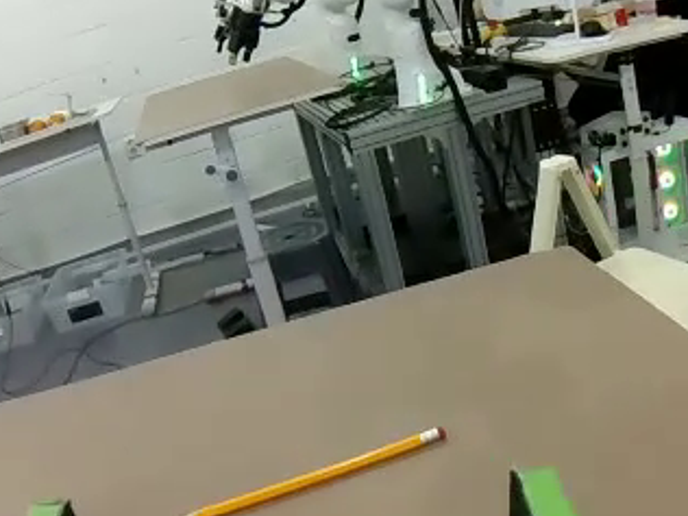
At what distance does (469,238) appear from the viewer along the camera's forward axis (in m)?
2.475

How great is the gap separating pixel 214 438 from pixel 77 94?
12.249 ft

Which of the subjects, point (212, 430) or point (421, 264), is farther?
point (421, 264)

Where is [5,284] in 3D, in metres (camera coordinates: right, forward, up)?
(-1.846, 4.051, -0.135)

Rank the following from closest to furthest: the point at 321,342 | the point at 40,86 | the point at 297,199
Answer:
the point at 321,342
the point at 40,86
the point at 297,199

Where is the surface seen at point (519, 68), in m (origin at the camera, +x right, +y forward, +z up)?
(0.547, 2.370, 0.586)

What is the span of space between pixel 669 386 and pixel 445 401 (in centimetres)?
15.7

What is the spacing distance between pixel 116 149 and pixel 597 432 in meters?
3.903

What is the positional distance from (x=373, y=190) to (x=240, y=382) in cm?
165.4

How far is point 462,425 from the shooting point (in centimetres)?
51.3

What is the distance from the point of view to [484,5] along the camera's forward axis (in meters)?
2.566

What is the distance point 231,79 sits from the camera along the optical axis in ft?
9.097

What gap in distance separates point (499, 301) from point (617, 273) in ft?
1.802

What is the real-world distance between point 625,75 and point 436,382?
207.7 centimetres

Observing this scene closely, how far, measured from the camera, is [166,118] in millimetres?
2387

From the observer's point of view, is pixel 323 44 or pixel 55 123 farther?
pixel 323 44

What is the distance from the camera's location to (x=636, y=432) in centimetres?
46.2

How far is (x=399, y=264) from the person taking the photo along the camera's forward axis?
7.909 feet

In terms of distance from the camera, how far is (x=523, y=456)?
0.468 m

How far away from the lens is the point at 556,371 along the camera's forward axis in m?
0.551

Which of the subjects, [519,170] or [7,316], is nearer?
[519,170]

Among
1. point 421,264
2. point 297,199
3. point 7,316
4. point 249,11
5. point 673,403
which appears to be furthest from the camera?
point 297,199

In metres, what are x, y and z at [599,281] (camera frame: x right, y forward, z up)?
(0.222, 0.661, -0.020)
